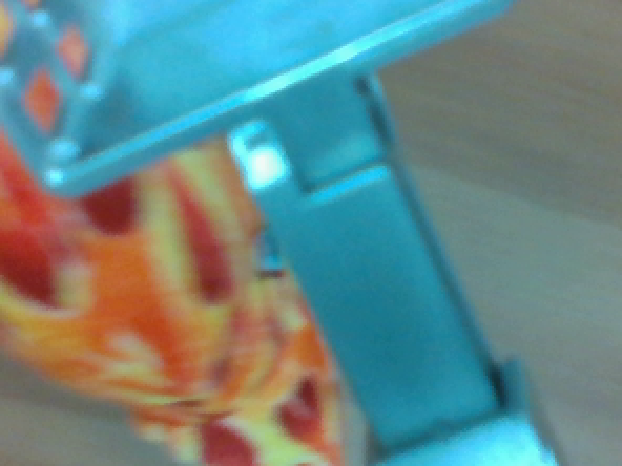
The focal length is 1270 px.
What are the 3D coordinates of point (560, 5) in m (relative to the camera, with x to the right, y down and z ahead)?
(0.063, -0.058, 0.320)

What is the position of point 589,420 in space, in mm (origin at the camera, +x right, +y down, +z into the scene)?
(80, 54, 367)

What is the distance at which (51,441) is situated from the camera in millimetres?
357

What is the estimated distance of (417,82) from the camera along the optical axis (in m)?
0.33

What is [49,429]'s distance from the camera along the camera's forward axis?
13.99 inches

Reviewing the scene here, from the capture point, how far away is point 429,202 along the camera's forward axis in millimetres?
340

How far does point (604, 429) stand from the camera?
368 millimetres

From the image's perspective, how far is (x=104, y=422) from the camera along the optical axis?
14.02 inches

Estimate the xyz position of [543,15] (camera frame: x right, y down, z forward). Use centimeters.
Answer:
(5.9, -5.5, 32.1)

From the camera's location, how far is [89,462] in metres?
0.36

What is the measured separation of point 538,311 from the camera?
0.35 meters

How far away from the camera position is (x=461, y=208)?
340 mm
